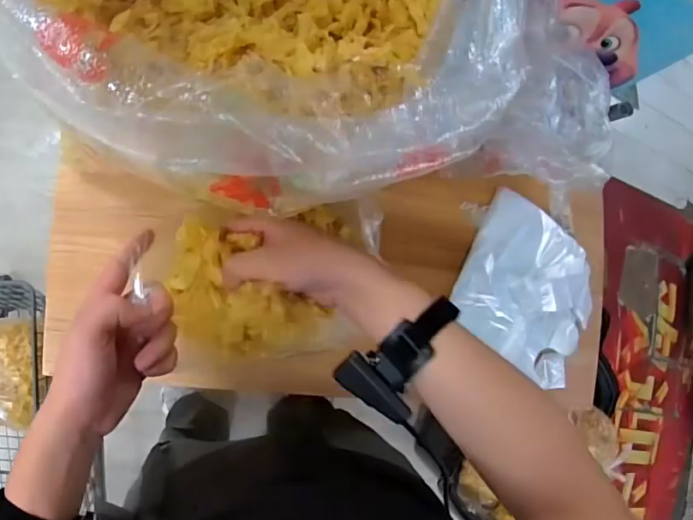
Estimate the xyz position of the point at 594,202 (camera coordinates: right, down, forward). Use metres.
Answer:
(0.416, -0.110, 0.809)

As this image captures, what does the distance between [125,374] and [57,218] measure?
0.34 metres

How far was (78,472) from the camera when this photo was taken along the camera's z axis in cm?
30.8

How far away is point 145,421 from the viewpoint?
128.9 cm

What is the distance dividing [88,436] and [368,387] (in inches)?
8.66

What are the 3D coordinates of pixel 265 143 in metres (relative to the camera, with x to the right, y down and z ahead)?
(-0.043, -0.066, 0.289)

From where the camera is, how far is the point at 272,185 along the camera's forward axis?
30.9cm

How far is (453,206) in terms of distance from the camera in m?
0.72

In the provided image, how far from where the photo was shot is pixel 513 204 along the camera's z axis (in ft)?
2.44

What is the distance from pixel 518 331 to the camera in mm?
713

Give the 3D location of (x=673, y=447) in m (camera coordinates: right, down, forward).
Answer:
(1.528, 0.727, 1.939)

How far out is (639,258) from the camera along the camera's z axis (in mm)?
1926

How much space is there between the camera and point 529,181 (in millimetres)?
753

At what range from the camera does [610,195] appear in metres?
1.95

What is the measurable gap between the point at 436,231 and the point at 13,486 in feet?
1.94
